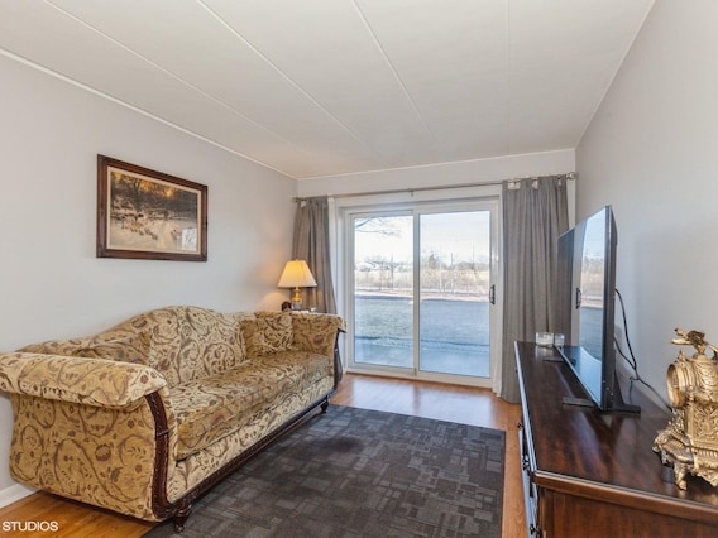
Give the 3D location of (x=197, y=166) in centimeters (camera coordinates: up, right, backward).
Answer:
(90, -141, -321)

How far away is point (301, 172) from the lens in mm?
4403

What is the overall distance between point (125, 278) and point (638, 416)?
299cm

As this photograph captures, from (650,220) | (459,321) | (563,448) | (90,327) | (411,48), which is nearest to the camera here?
(563,448)

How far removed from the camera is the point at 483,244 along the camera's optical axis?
4.02m

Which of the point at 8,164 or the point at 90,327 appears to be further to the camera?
the point at 90,327

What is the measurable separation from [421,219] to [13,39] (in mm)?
3510

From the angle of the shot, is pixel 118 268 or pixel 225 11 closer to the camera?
pixel 225 11

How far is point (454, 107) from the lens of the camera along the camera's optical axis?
266cm

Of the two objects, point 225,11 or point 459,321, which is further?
point 459,321

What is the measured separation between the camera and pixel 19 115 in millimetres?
2053

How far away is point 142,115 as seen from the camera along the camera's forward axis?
271cm

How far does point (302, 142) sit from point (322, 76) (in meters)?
1.17

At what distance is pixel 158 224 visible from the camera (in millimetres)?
2838

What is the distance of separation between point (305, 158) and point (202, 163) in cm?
104

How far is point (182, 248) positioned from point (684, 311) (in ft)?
10.4

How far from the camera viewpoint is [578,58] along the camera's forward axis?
2.04 metres

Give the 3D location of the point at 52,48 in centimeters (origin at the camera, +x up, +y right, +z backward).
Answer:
(118, -163, -195)

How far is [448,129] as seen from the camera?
306 centimetres

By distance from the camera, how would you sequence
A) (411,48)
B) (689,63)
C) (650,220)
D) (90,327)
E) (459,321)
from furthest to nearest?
(459,321) > (90,327) > (411,48) > (650,220) > (689,63)

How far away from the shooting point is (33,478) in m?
1.91

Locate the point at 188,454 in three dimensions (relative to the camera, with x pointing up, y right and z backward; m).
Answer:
(-0.94, -0.86, -1.86)

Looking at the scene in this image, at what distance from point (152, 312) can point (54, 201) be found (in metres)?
0.90
